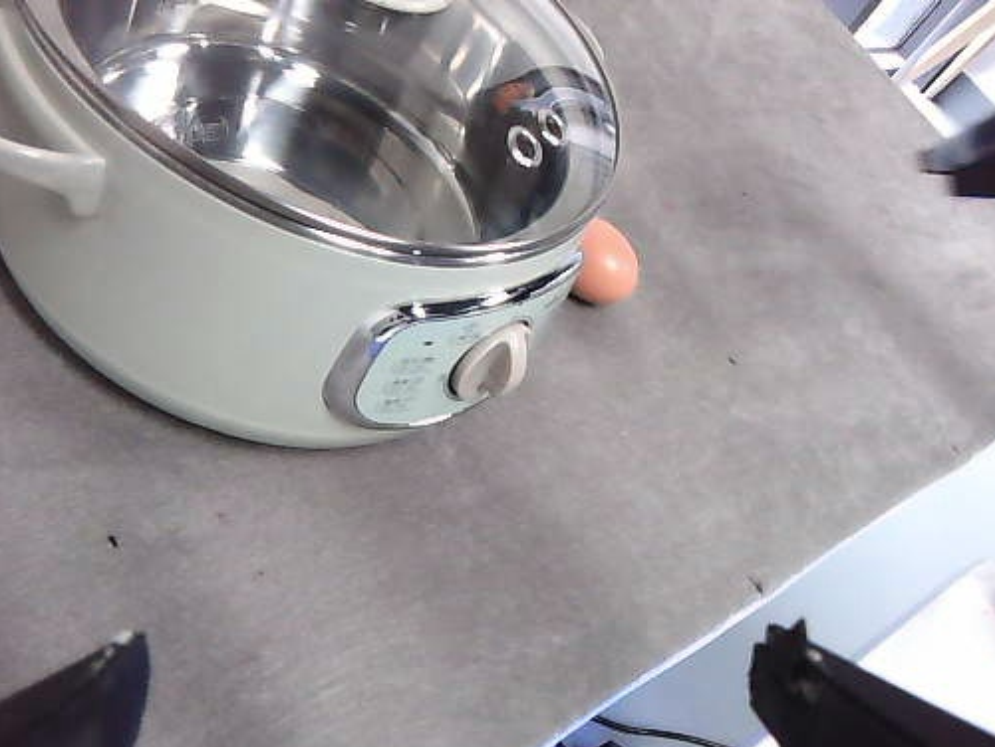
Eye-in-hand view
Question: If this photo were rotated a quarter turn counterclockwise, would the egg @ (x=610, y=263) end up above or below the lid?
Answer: above

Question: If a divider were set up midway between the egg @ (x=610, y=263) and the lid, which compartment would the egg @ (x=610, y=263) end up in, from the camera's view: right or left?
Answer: right

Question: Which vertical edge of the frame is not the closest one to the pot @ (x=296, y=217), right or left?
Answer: right

